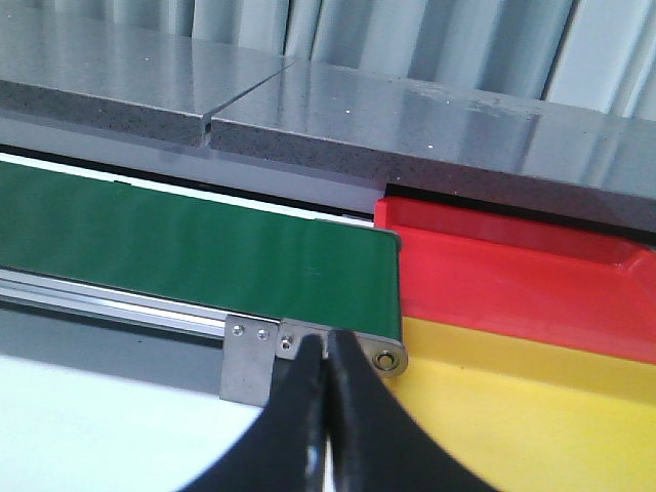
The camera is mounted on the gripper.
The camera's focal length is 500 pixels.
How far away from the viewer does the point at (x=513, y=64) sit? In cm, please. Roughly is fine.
120
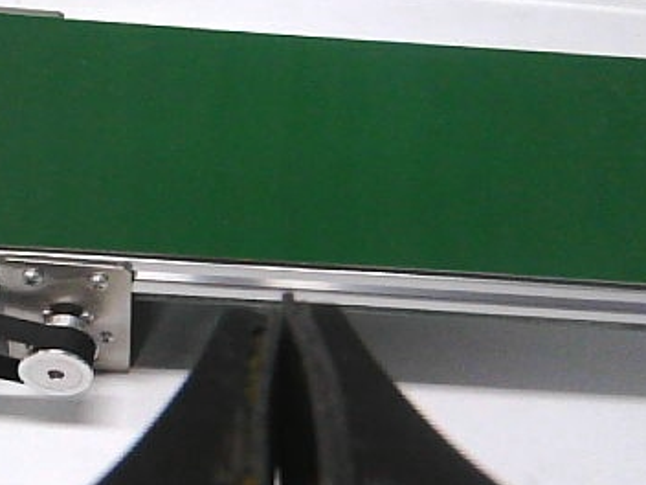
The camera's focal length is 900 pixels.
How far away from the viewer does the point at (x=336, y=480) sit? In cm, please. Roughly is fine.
8
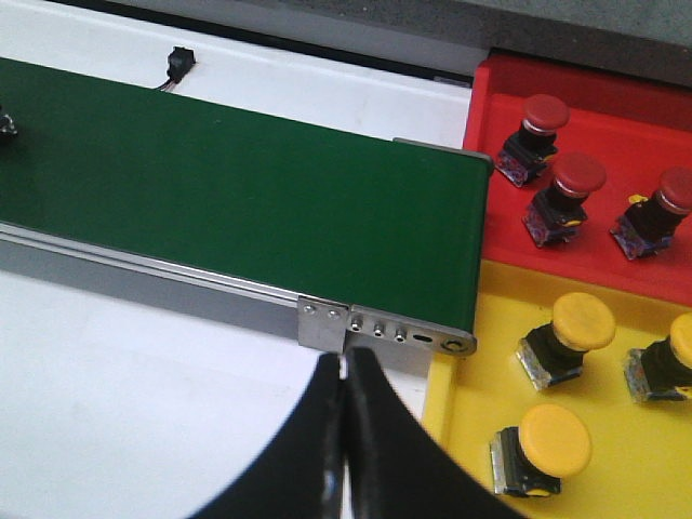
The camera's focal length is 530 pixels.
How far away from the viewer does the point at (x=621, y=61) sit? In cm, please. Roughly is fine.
49
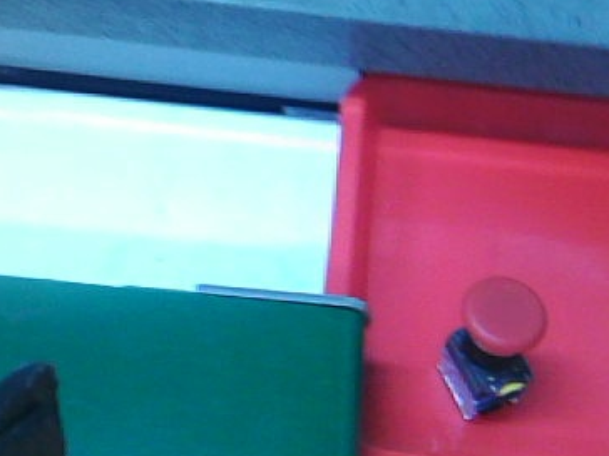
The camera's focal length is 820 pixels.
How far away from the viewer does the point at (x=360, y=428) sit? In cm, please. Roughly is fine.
35
